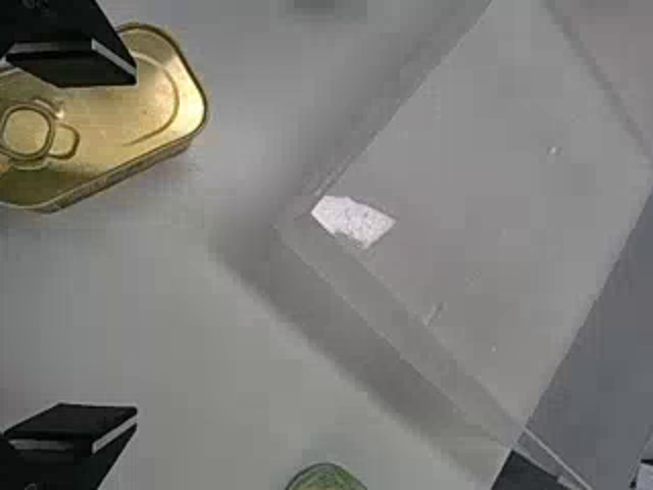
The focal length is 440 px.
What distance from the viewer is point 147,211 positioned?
0.25 meters

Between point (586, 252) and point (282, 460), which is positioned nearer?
point (282, 460)

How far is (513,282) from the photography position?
343 mm

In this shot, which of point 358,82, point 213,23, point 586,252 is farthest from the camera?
point 586,252

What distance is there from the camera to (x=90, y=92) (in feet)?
0.63

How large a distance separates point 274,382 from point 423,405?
0.369ft

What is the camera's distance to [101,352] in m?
0.24

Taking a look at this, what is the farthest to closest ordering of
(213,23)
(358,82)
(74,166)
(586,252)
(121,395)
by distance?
(586,252), (358,82), (213,23), (121,395), (74,166)

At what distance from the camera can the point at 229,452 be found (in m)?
0.26

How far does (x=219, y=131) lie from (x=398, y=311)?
0.15 meters

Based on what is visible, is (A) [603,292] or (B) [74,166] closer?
(B) [74,166]

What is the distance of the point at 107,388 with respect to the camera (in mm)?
236

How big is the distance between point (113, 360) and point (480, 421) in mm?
244

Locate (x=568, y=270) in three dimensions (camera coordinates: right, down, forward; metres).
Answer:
(0.207, 0.022, 0.367)

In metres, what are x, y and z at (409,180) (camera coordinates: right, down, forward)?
(0.058, -0.045, 0.310)

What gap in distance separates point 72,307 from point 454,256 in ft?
0.79

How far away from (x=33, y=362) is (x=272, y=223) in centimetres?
14.1

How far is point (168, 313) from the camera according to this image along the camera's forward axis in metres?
0.25

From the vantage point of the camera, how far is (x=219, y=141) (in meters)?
0.26

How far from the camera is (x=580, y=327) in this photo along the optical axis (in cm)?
36.8

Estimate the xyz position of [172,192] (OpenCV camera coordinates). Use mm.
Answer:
(-86, -29, 252)

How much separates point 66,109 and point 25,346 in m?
0.12

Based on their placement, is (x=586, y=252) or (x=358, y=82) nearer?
(x=358, y=82)
